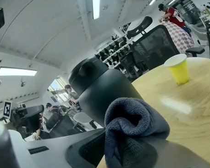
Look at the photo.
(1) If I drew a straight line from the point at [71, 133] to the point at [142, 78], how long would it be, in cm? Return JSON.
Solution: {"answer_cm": 136.2}
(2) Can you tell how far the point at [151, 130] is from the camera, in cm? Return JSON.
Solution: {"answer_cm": 5.4}
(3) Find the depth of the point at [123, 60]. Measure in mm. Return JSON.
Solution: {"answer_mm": 1628}
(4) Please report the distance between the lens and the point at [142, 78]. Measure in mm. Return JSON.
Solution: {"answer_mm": 416}
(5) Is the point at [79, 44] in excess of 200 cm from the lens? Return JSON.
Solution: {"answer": true}
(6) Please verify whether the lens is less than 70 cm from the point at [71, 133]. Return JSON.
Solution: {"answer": false}
